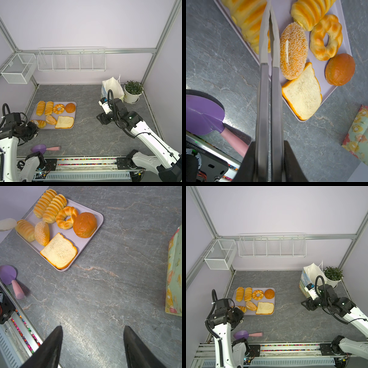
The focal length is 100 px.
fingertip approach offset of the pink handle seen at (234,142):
10 cm
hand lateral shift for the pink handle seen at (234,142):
Left 7 cm
